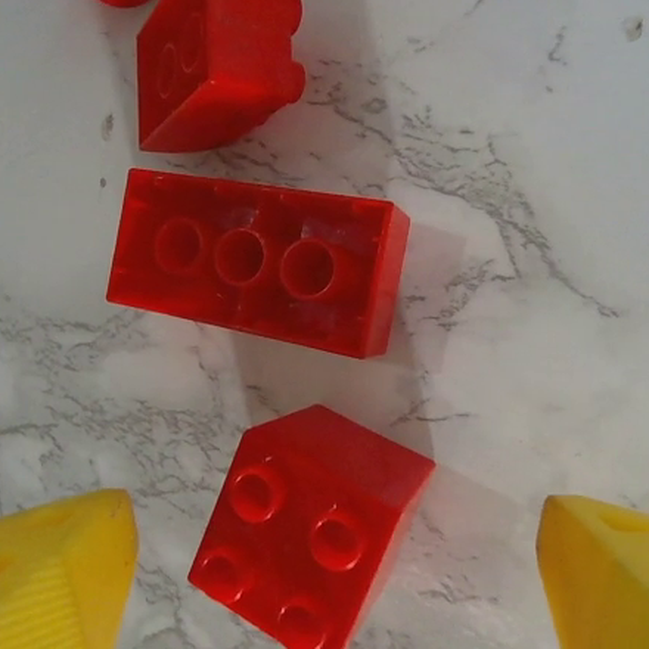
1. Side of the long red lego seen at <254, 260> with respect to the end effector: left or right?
Left.
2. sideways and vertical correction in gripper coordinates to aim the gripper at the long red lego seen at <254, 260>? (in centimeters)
Left by 1.9 centimeters; up by 2.6 centimeters.
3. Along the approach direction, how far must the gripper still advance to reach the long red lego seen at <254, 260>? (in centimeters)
Roughly 4.9 centimeters.
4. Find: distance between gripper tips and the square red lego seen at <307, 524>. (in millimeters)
Roughly 7 millimeters.
